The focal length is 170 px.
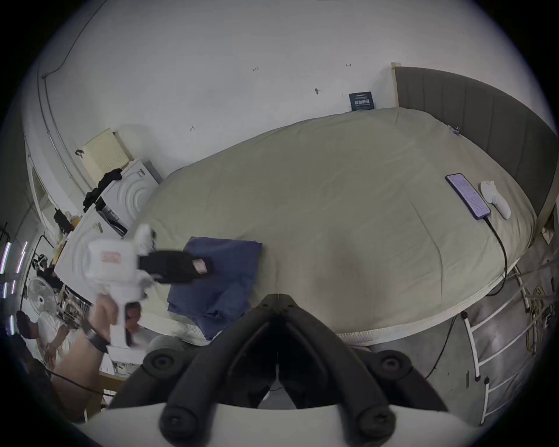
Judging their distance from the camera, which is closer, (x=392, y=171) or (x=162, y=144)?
(x=392, y=171)

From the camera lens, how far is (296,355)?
2.75 inches

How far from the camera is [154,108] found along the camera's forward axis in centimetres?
88.5

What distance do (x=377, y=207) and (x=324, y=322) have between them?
26.7 centimetres

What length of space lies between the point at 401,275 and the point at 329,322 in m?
0.148

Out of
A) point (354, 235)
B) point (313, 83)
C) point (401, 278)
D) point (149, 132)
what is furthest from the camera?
point (149, 132)

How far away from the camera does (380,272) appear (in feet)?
0.812

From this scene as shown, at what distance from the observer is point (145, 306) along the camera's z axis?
366 mm

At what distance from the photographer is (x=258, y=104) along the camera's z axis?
3.123 ft

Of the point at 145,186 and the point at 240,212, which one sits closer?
the point at 240,212

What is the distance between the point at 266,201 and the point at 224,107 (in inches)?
38.85

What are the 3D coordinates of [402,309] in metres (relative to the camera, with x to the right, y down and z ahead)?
(0.199, 0.138, 0.196)

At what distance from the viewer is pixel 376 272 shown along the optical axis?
0.249 metres

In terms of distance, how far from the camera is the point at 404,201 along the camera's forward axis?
1.025ft

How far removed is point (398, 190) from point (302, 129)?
26.34 inches

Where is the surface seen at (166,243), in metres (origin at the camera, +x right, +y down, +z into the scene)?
(-0.413, 0.070, 0.516)

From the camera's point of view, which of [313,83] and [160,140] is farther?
[160,140]

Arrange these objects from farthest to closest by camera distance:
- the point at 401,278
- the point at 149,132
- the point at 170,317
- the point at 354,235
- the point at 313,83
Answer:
the point at 149,132, the point at 313,83, the point at 170,317, the point at 354,235, the point at 401,278

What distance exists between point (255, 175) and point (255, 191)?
0.347ft

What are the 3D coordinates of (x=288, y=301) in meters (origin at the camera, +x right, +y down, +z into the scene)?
(0.006, 0.047, 0.093)

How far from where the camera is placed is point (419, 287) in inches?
7.91

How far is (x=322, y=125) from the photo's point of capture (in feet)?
2.543

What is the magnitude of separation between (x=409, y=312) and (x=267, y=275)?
269 mm
